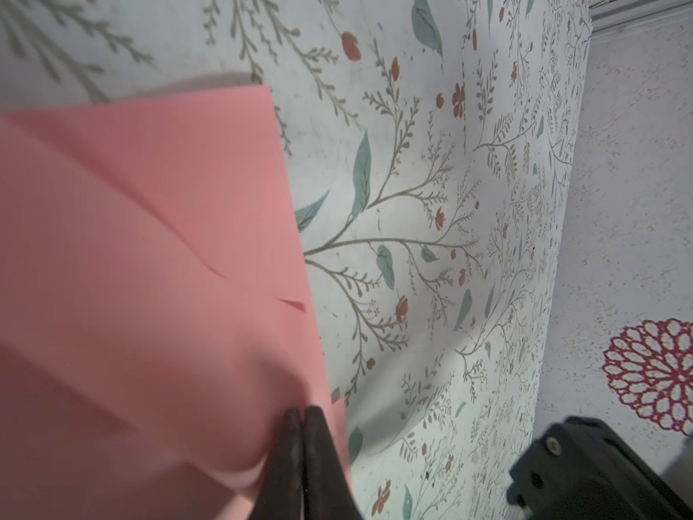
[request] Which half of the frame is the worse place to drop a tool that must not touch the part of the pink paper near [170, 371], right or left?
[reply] Left.
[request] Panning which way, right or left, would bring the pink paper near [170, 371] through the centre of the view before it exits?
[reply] Left.
